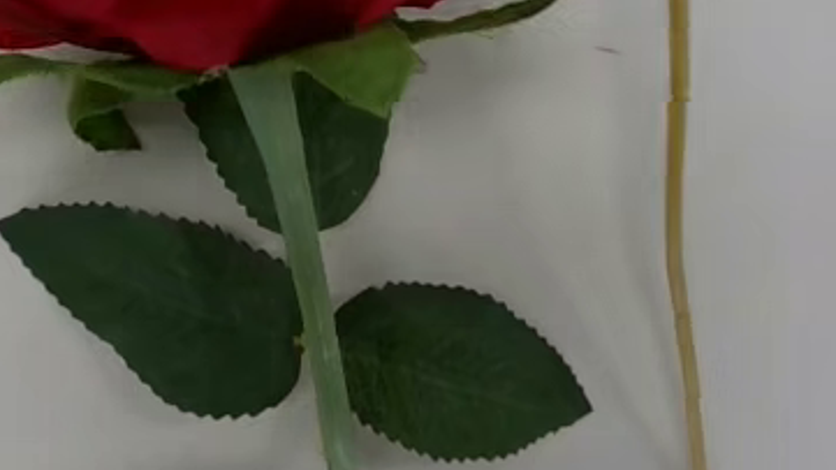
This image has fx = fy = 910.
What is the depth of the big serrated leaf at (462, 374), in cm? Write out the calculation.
Real size: about 3.2 cm
Endpoints: (462, 290), (462, 459)
Size in the image = 459 - 290 = 169 px
Depth = focal length * real size / size in the image = 910 * 3.2 / 169 = 17.2 cm
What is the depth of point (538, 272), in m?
0.175
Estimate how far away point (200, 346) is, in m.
0.156
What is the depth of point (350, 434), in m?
0.172
